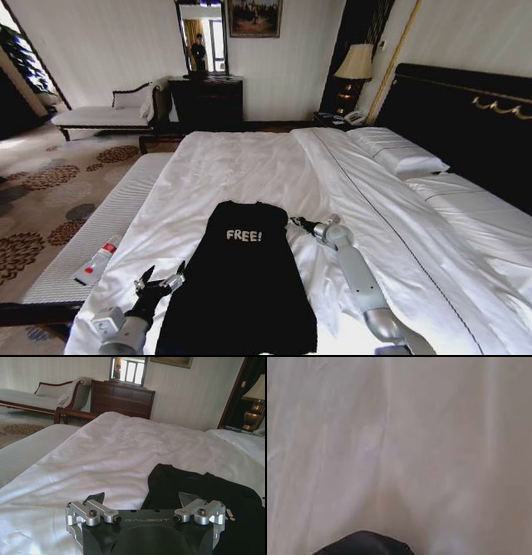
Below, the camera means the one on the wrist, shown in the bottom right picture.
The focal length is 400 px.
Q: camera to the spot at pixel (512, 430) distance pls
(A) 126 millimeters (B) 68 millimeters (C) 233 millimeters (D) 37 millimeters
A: (C)
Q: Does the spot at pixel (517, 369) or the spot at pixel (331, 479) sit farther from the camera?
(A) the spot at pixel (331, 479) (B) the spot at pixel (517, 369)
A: (A)
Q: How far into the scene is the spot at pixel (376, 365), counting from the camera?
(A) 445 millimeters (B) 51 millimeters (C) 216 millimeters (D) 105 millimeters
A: (A)
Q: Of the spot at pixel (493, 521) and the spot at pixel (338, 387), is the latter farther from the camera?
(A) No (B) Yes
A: (B)
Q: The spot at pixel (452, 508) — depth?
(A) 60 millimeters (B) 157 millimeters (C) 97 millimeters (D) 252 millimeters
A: (D)
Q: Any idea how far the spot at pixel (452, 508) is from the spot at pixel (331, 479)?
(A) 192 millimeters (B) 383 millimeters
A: (A)
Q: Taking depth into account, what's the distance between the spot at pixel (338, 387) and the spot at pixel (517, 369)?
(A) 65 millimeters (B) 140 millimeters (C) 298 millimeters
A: (C)
